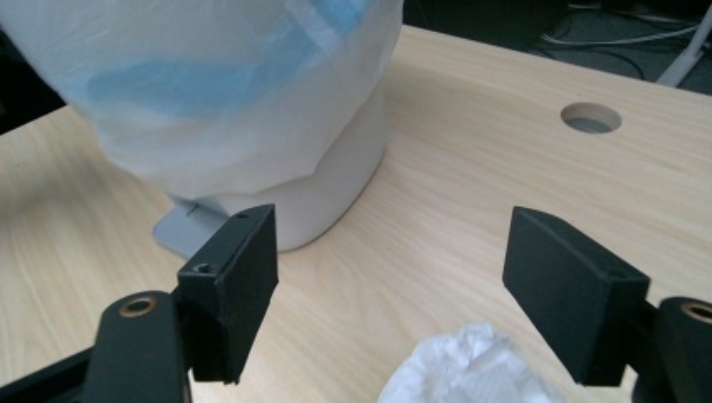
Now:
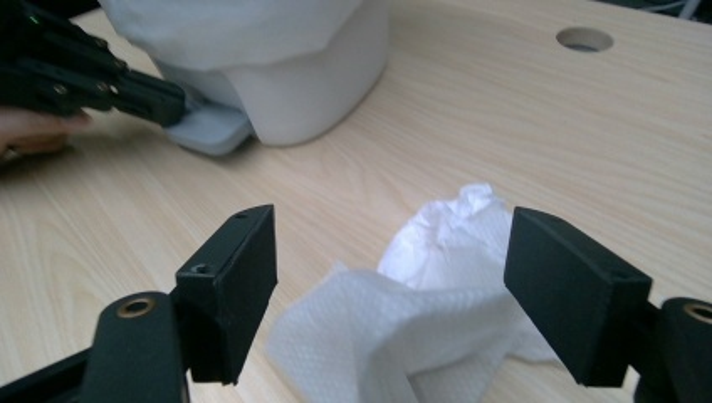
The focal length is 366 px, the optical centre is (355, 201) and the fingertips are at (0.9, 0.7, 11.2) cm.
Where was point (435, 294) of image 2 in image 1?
out of view
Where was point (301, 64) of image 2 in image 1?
[290, 185]
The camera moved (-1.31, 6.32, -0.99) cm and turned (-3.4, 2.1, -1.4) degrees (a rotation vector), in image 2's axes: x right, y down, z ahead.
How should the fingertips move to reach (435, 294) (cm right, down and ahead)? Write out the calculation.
Match in image 1: out of view, so can't triangulate
Depth by eye ≈ 12.7 cm
Right of the camera = (x - centre x) · depth / focal length = (435 - 355) · 12.7 / 366 = 2.8 cm
Down from the camera = (y - centre y) · depth / focal length = (294 - 201) · 12.7 / 366 = 3.2 cm
Offset = (right, down, depth) - fingertips = (2.8, 3.2, 12.7) - (0.9, 0.7, 11.2) = (1.9, 2.5, 1.5) cm
Would the fingertips close on that exact spot? no
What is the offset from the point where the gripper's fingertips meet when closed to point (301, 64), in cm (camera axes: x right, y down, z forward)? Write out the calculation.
Match in image 1: (290, 185)
Lens distortion: small
With the camera's turn undone = (290, 185) rotated by (3.4, -2.1, 1.4) degrees = (276, 161)
Parallax in y = 161 - 64 = 97 px
Pixels from centre = 161 - 201 = -40 px
Depth = (focal length · move down - pixels from centre · move ahead) / parallax = (366 · 6.32 - (-40) · (-0.99)) / 97 = (2313.12 - 39.6) / 97 = 2273.52 / 97 = 23.4 cm
Right of the camera = (x - centre x) · depth / focal length = (301 - 355) · 23.4 / 366 = -3.5 cm
Down from the camera = (y - centre y) · depth / focal length = (64 - 201) · 23.4 / 366 = -8.8 cm
Offset = (right, down, depth) - fingertips = (-3.5, -8.8, 23.4) - (0.9, 0.7, 11.2) = (-4.4, -9.5, 12.2) cm
Would the fingertips close on that exact spot? no
